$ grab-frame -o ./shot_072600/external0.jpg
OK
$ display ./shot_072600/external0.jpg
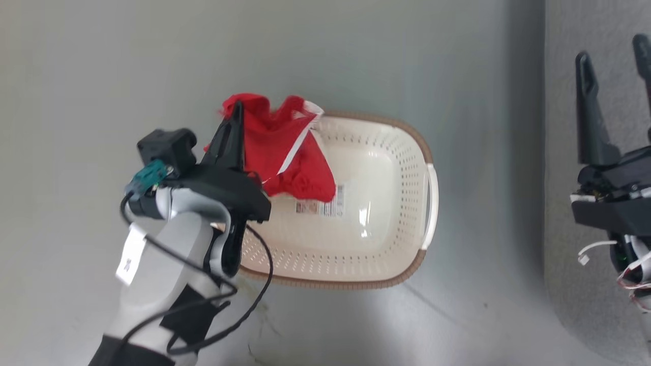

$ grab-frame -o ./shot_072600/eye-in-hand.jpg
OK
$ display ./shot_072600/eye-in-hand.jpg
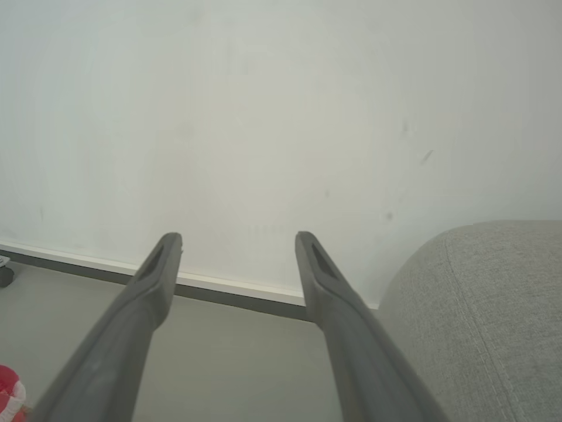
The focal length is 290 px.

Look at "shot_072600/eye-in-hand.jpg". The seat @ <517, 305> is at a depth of 18.9 centimetres.
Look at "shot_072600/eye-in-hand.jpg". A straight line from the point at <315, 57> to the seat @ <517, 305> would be 33.0 centimetres long.
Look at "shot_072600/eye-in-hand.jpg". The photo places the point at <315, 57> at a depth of 37.4 centimetres.
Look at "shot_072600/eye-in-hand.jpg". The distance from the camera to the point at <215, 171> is 47.3 centimetres.
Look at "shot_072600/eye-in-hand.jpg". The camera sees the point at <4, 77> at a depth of 47.6 centimetres.
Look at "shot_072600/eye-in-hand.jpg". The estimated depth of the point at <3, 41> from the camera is 44.5 centimetres.
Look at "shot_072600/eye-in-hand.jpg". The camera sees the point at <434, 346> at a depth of 20.8 centimetres.
